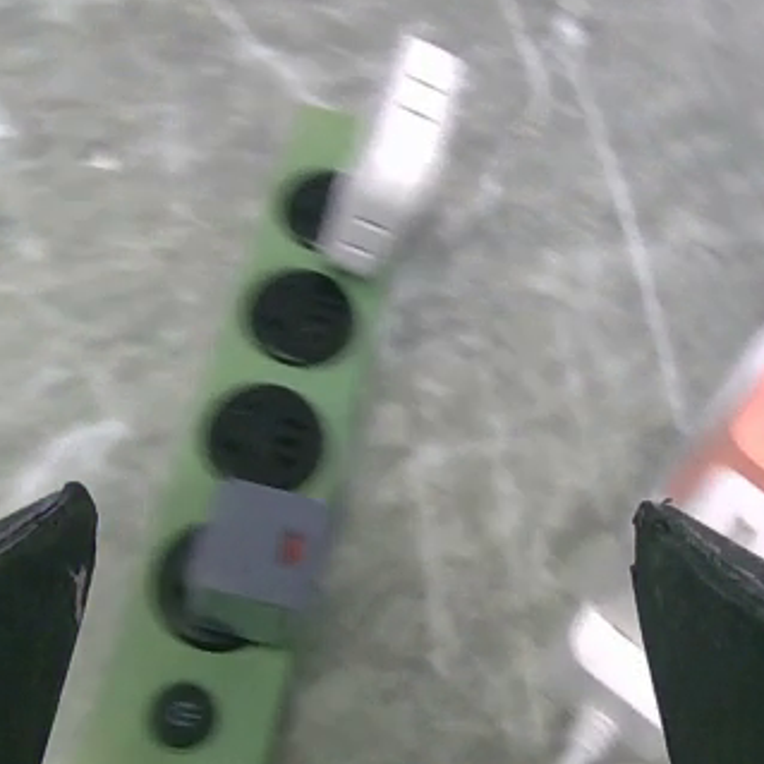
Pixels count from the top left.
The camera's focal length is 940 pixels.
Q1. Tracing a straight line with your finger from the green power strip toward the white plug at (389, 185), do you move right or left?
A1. right

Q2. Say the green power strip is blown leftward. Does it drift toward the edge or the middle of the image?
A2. the edge

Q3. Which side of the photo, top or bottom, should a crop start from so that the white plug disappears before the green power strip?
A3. top

